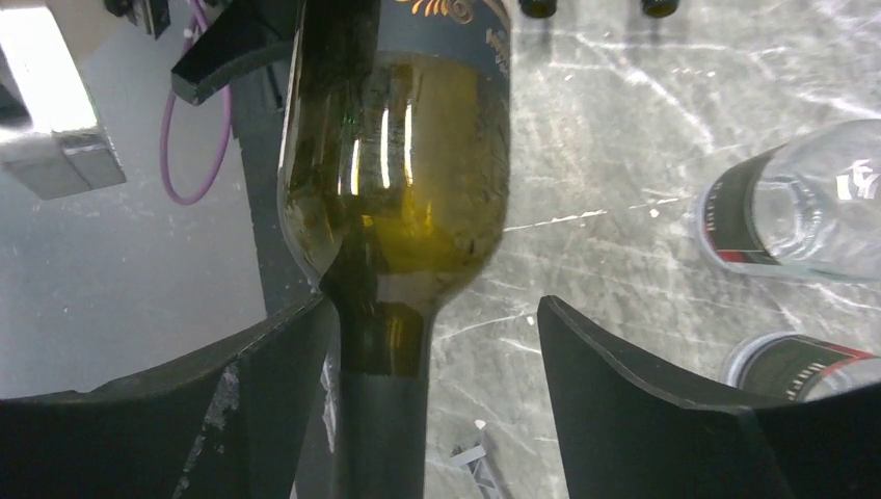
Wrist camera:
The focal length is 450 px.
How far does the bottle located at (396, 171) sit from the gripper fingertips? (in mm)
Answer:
I'd put it at 49 mm.
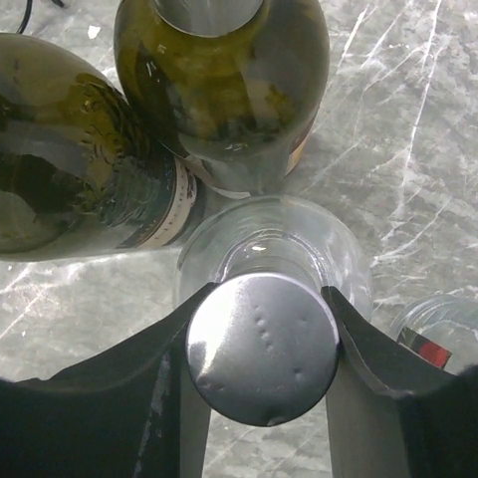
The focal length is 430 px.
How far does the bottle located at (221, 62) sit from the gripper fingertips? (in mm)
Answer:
I'd put it at 74 mm.
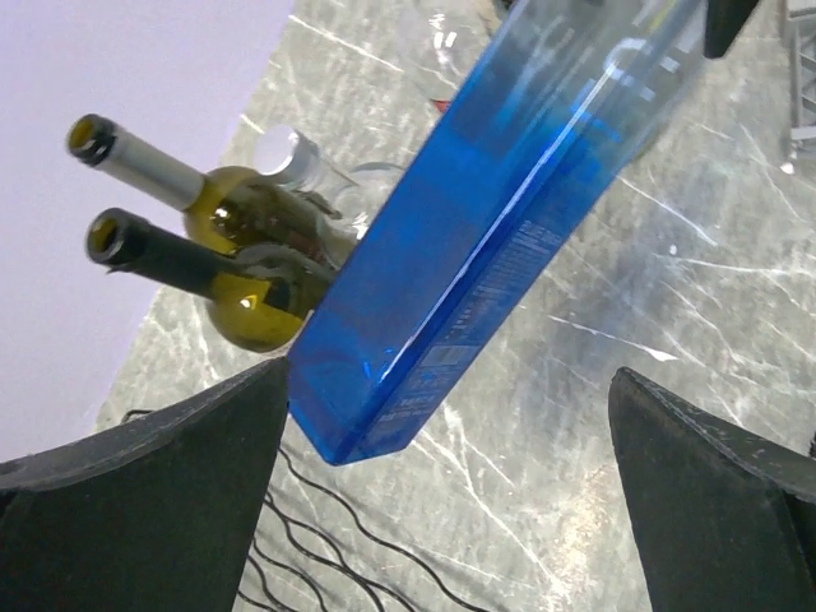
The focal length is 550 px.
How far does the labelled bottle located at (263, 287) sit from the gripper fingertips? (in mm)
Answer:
I'd put it at 225 mm.
